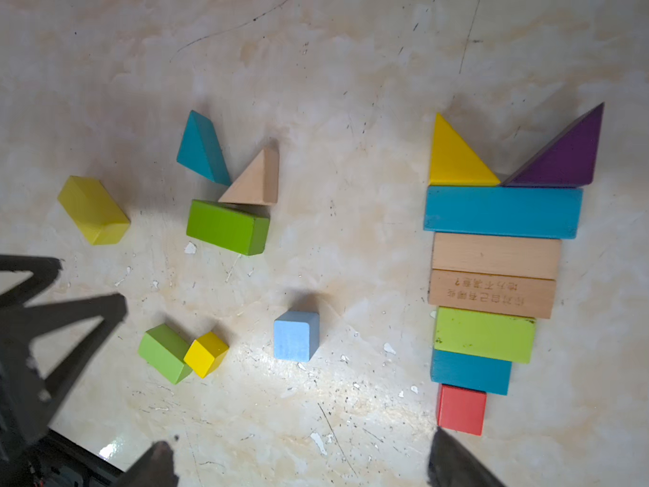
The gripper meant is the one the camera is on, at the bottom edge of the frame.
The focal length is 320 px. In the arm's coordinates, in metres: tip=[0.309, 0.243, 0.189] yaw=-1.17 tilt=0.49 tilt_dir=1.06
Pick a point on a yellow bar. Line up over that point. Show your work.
Yellow bar: at (92, 209)
Going straight down, the gripper lands at: (372, 325)
Gap right in the image ~ -0.257 m
Gap up in the image ~ 0.089 m
Image right, in the arm's axes = (cos(yaw), sin(yaw)) = (cos(-1.17), sin(-1.17)) = (0.390, -0.921)
Image up, in the arm's axes = (-sin(yaw), cos(yaw)) = (0.921, 0.390)
Move = gap right * image right + gap up * image up = -0.257 * (0.390, -0.921) + 0.089 * (0.921, 0.390) = (-0.018, 0.271) m
New position = tip + move = (0.309, 0.243) + (-0.018, 0.271) = (0.291, 0.514) m
Distance to move = sqrt((-0.018)**2 + 0.271**2) = 0.272 m
Already lined up (within 0.02 m)? 0.272 >= 0.02, so no
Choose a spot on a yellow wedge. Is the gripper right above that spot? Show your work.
Yellow wedge: at (456, 160)
Going straight down, the gripper lands at: (372, 325)
Gap right in the image ~ 0.054 m
Gap up in the image ~ 0.111 m
Image right, in the arm's axes = (cos(yaw), sin(yaw)) = (cos(-1.17), sin(-1.17)) = (0.390, -0.921)
Image up, in the arm's axes = (-sin(yaw), cos(yaw)) = (0.921, 0.390)
Move = gap right * image right + gap up * image up = 0.054 * (0.390, -0.921) + 0.111 * (0.921, 0.390) = (0.123, -0.006) m
New position = tip + move = (0.309, 0.243) + (0.123, -0.006) = (0.432, 0.237) m
Distance to move = sqrt(0.123**2 + (-0.006)**2) = 0.123 m
Lined up (within 0.02 m)? 0.123 >= 0.02, so no
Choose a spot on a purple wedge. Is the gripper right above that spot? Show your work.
Purple wedge: at (563, 157)
Going straight down, the gripper lands at: (372, 325)
Gap right in the image ~ 0.111 m
Gap up in the image ~ 0.108 m
Image right, in the arm's axes = (cos(yaw), sin(yaw)) = (cos(-1.17), sin(-1.17)) = (0.390, -0.921)
Image up, in the arm's axes = (-sin(yaw), cos(yaw)) = (0.921, 0.390)
Move = gap right * image right + gap up * image up = 0.111 * (0.390, -0.921) + 0.108 * (0.921, 0.390) = (0.143, -0.060) m
New position = tip + move = (0.309, 0.243) + (0.143, -0.060) = (0.452, 0.183) m
Distance to move = sqrt(0.143**2 + (-0.060)**2) = 0.155 m
Lined up (within 0.02 m)? 0.155 >= 0.02, so no
